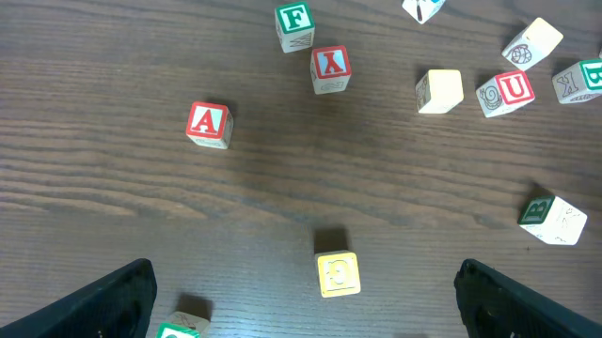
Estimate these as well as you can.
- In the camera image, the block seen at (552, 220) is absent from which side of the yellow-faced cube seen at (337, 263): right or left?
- Left
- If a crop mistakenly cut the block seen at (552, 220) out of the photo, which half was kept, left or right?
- Left
